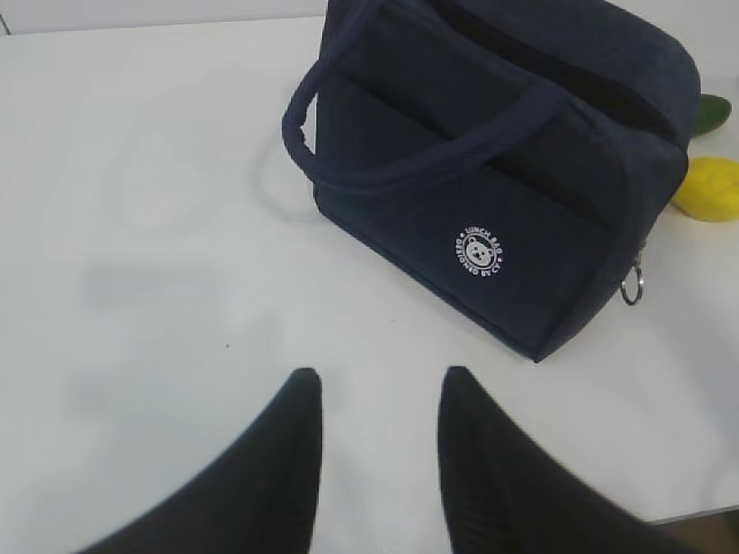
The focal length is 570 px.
checking depth order, the spot at pixel x=76, y=80 or the spot at pixel x=127, y=319 nearer the camera? Tell me briefly. I'd say the spot at pixel x=127, y=319.
For the log: distance between the spot at pixel x=127, y=319 and the spot at pixel x=477, y=410? Tell me briefly. I get 39 cm.
Is distance camera to the spot at pixel x=148, y=111 smaller than 30 cm? No.
Give me the range from the camera to the spot at pixel x=477, y=410. Tell me briefly. Close to 10 cm.
Find the distance between the spot at pixel x=699, y=485 and the camera. Tell me briefly. 37 cm, roughly.
Along the viewing direction, how far away is the spot at pixel x=402, y=58? Tell me briefly. 34 cm or so.
What's the distance from my viewpoint to the spot at pixel x=438, y=45? Tell me briefly. Around 32 cm.
